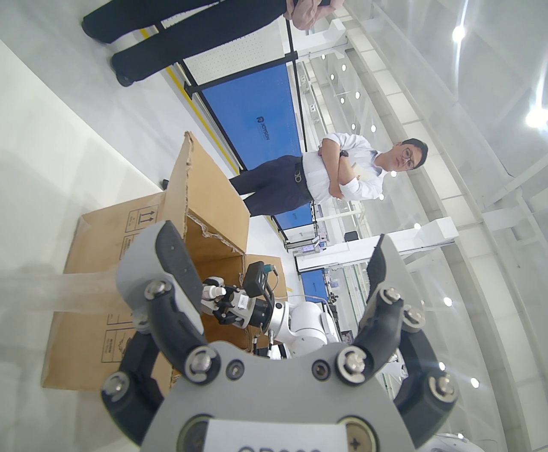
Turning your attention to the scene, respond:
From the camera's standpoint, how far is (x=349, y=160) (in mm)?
1250

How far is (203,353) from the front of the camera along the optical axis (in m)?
0.06

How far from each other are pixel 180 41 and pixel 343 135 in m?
1.07

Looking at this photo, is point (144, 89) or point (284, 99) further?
point (284, 99)

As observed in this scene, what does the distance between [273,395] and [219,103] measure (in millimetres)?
2754

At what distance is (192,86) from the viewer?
2.07 meters

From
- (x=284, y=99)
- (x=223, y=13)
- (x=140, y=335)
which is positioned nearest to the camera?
(x=140, y=335)

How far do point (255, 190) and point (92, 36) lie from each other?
1.26 m

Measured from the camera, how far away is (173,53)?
1.12 meters

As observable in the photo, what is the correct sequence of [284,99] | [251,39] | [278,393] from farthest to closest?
[284,99]
[251,39]
[278,393]

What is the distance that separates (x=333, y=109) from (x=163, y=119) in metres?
5.18

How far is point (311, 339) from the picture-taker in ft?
1.30

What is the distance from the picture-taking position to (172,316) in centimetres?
7.0

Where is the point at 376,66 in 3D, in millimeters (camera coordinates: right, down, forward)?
(2231, -3703, 4550)

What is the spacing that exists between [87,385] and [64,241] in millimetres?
201

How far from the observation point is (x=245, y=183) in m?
1.35

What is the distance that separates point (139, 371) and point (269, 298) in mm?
340

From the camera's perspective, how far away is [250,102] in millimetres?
2320

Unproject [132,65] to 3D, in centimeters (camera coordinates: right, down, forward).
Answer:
(-88.4, -96.3, 114.5)

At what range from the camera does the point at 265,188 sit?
1.33 meters

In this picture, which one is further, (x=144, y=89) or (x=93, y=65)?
(x=144, y=89)

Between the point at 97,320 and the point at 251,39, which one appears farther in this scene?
the point at 251,39

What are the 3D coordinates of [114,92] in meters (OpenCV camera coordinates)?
(-0.986, -0.795, 1.144)
